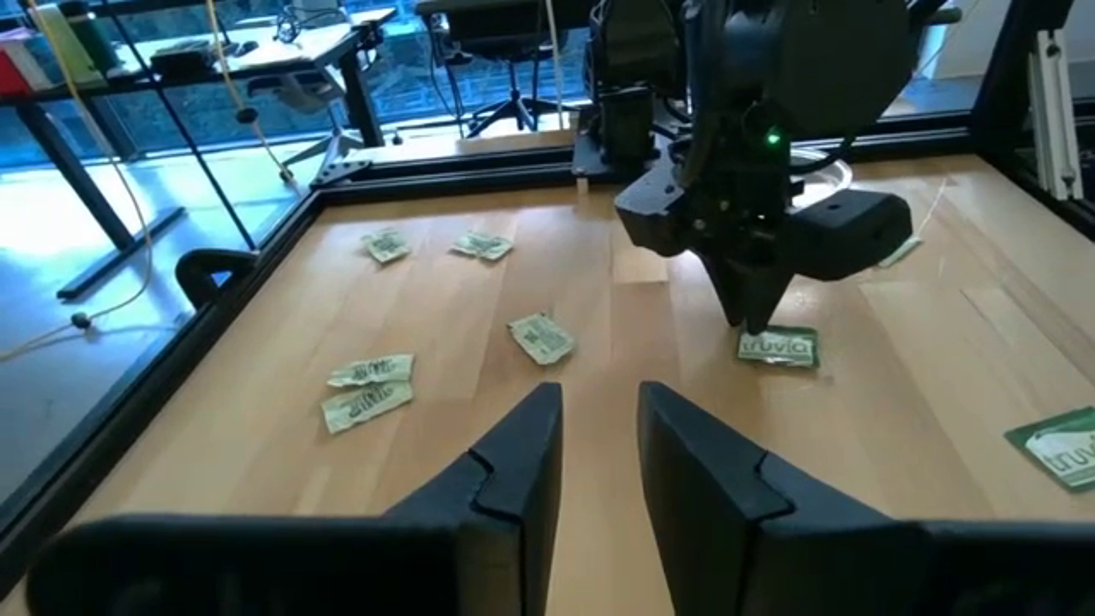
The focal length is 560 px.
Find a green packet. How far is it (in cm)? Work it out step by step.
Pixel: (784, 344)
Edges: (740, 343), (816, 348)
Size in the image = sqrt((816 - 740)**2 + (348 - 343)**2) = 76 px
True size ~ 5.1 cm
Depth = focal length * true size / size in the image = 560 * 5.1 / 76 = 37.6 cm
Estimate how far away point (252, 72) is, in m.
1.594
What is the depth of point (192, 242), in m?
2.479
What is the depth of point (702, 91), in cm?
31.2
